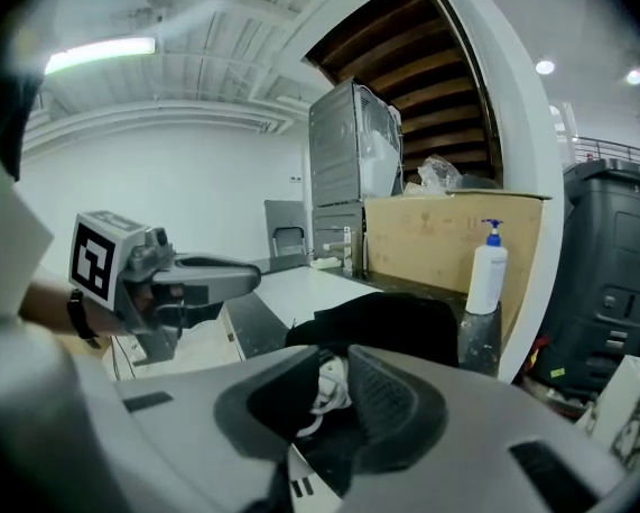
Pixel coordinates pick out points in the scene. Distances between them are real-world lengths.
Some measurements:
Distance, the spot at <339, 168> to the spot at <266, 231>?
180.5cm.
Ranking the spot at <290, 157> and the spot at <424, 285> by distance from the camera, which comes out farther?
The spot at <290, 157>.
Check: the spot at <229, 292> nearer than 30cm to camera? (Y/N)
Y.
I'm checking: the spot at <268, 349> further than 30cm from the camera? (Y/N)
N.
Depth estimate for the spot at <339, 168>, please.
102.2cm.
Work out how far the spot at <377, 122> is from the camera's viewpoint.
93.9cm.
